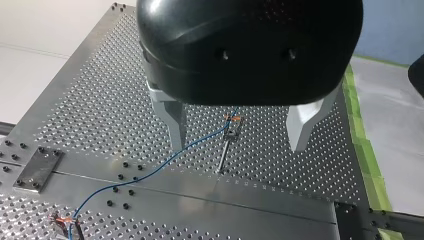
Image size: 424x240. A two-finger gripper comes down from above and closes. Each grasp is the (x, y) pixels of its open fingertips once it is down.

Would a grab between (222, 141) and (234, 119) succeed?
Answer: Yes

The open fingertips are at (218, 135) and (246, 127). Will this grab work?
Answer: Yes

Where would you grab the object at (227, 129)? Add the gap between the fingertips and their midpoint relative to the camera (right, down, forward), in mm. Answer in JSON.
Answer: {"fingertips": [[219, 119], [245, 140]], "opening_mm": 68, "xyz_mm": [31, 1, 570]}

